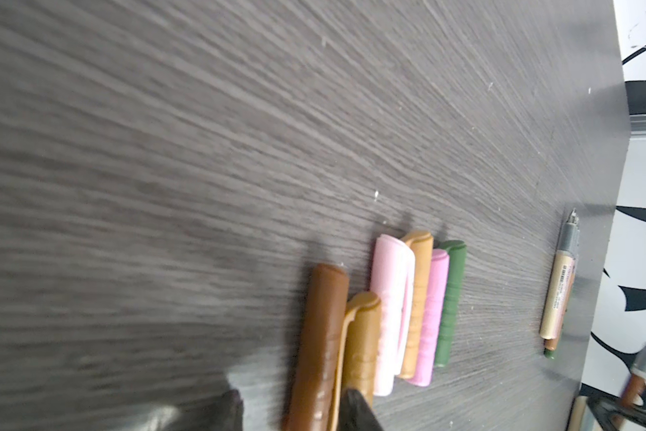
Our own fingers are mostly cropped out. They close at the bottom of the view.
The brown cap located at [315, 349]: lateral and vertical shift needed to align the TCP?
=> right: 0.009 meters, up: 0.007 meters
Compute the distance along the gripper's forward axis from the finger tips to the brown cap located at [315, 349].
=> roughly 0.016 meters
